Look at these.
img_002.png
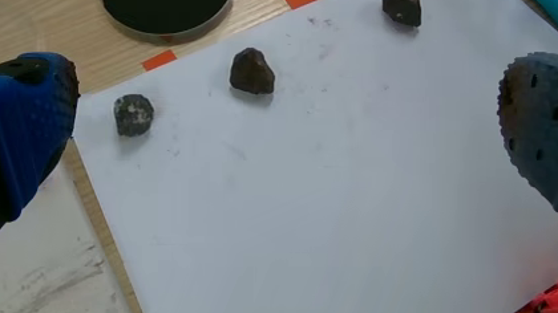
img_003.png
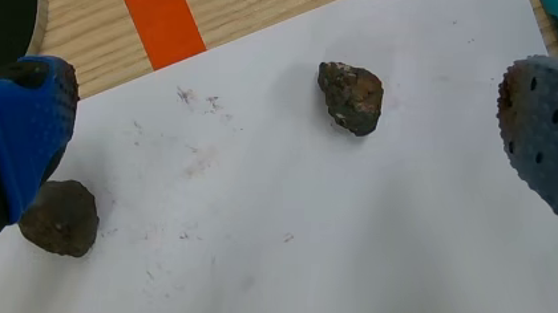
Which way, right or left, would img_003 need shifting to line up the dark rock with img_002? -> Left
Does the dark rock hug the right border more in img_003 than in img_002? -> Yes
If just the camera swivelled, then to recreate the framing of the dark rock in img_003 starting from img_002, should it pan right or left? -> Left
